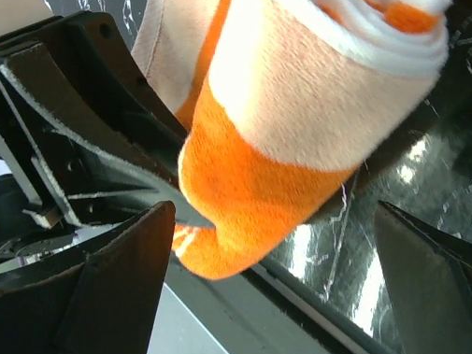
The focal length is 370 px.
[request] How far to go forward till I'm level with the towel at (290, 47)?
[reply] 22 millimetres.
